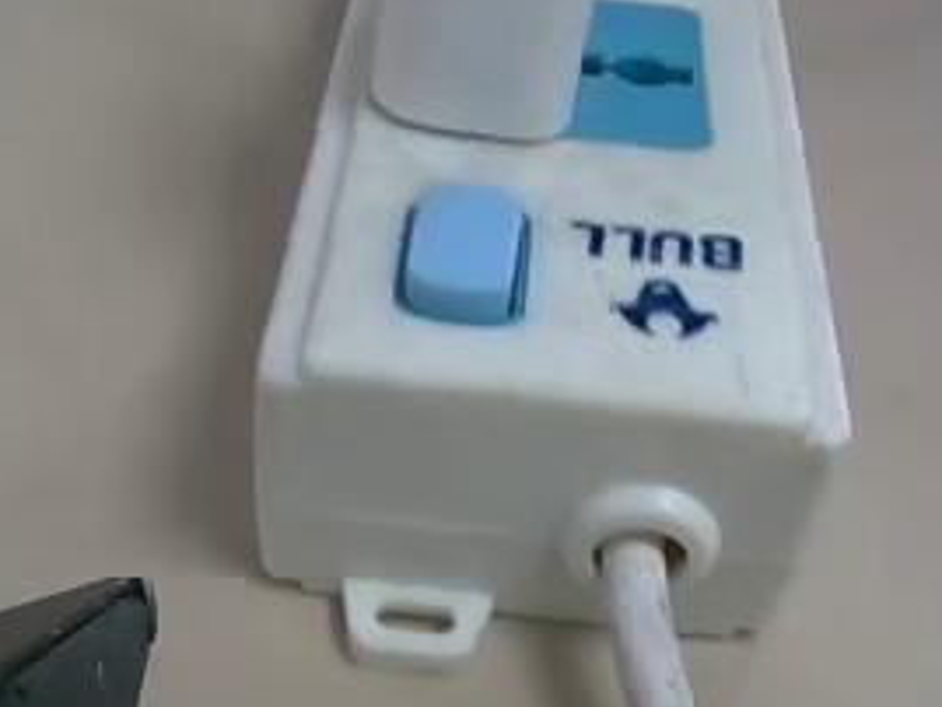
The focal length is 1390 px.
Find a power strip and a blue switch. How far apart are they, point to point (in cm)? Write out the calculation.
Power strip: pixel (544, 348), depth ≈ 13.1 cm
Blue switch: pixel (463, 260), depth ≈ 13.3 cm
Offset across the image ≈ 1.2 cm
Depth offset = 13.3 - 13.1 = 0.2 cm
Distance = sqrt(offset across the image^2 + depth offset^2) = sqrt(1.2^2 + 0.2^2) = 1.2 cm
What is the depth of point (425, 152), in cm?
14.9
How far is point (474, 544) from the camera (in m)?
0.142
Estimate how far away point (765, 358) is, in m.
0.133
